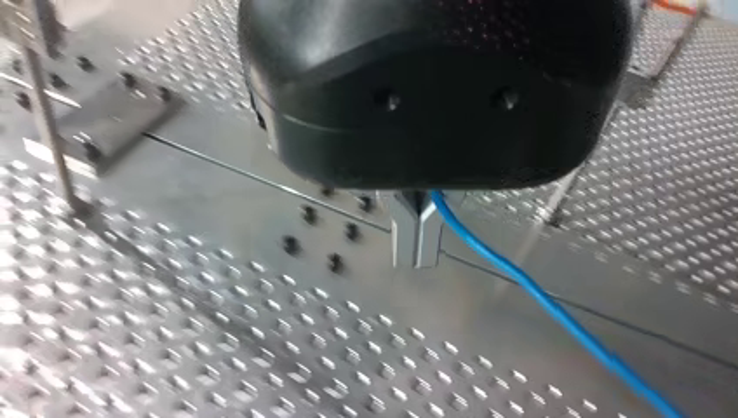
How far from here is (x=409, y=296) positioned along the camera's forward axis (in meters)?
0.319

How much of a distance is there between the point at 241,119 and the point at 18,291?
194 millimetres

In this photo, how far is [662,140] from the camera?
0.517m

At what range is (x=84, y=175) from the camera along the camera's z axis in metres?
0.331

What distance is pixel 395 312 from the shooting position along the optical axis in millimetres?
309

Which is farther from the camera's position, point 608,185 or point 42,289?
point 608,185

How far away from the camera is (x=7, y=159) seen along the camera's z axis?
32.7 centimetres

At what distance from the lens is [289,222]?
340 millimetres

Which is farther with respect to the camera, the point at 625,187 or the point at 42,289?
the point at 625,187

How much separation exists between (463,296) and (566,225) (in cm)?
12.1

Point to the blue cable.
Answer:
(542, 298)

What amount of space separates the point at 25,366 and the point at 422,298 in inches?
8.09

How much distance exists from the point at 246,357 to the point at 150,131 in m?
0.192

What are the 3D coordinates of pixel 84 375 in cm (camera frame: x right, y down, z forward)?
(-13.5, 6.9, 24.6)

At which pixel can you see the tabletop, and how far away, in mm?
[174,331], 271 mm

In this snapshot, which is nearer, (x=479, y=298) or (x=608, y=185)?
(x=479, y=298)

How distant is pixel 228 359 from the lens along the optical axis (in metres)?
0.266

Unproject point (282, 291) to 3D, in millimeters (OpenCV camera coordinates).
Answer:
(-53, 38, 302)

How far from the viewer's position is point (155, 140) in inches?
14.47
